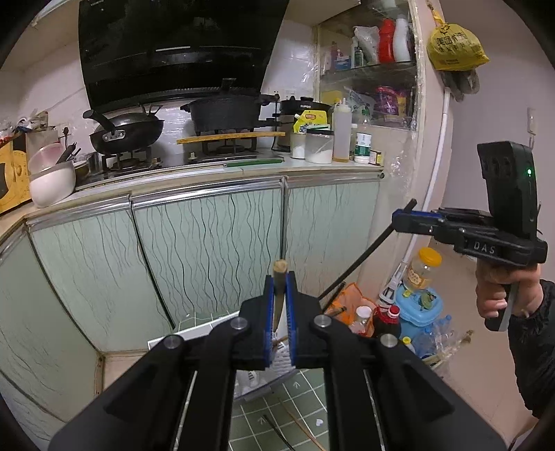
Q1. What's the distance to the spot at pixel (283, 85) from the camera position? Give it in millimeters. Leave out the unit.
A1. 1010

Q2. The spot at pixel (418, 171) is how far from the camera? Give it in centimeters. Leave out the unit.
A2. 62.2

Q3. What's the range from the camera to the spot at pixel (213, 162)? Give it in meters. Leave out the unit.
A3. 0.651

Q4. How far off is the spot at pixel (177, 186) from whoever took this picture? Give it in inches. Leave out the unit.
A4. 20.4

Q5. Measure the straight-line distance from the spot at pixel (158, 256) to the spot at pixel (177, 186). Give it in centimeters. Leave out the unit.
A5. 22.2

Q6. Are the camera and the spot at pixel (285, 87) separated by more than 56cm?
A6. Yes

